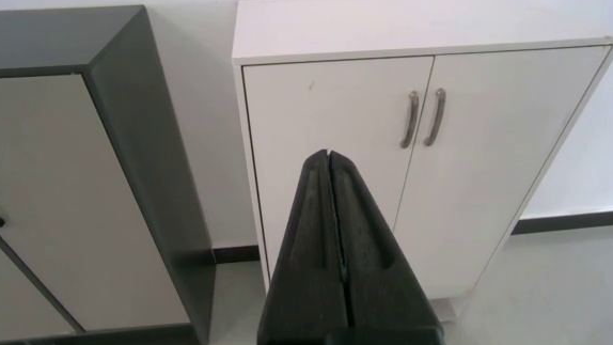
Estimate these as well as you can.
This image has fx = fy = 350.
Input: What's the camera's distance to the surface at (60, 100)?
1: 43.8 cm
2: 86.3 cm
Output: 1
Input: Quick check: how far is the surface at (321, 57) from the surface at (33, 165)?
1: 43.9 cm
2: 62.1 cm
Output: 1
Input: Measure the straight-line distance from the surface at (60, 100) to the surface at (32, 74).
1: 4.0 cm
2: 8.4 cm
Output: 1
Input: Estimate the extra distance from the camera to the surface at (138, 191) compared with the surface at (271, 76).
1: 9.5 cm
2: 17.9 cm
3: 33.6 cm
Output: 1
Input: Are the camera and the surface at (32, 74) separated by more than 30 cm?
1: No
2: Yes
Output: 2
Input: The surface at (33, 165) is less than 100 cm from camera, true?
1: Yes
2: No
Output: 1
Input: Identify the one closer to the camera: the surface at (29, 257) or the surface at (321, 57).
1: the surface at (29, 257)
2: the surface at (321, 57)
Output: 2
